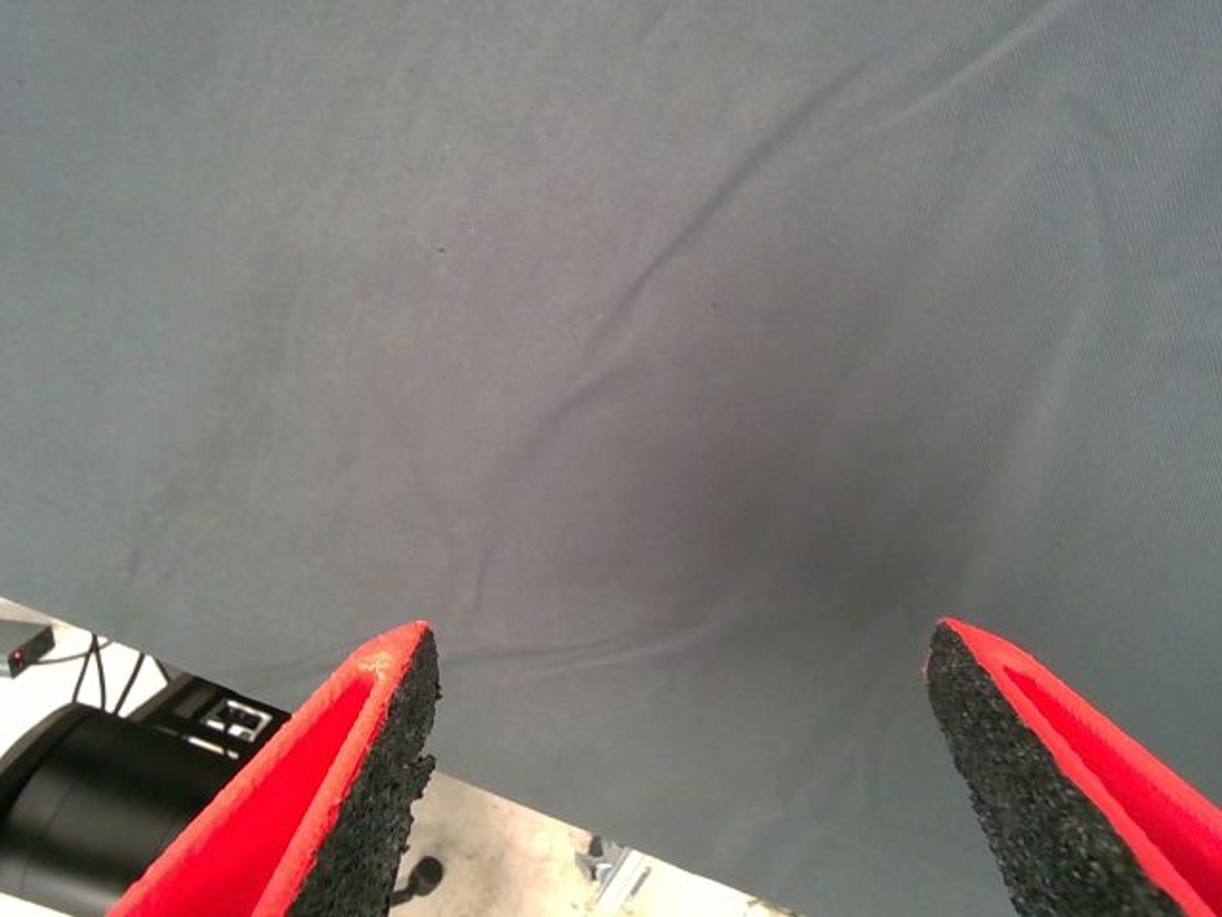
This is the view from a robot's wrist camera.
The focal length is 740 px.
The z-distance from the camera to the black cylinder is 48.0 cm.
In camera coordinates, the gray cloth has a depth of 23.4 cm.
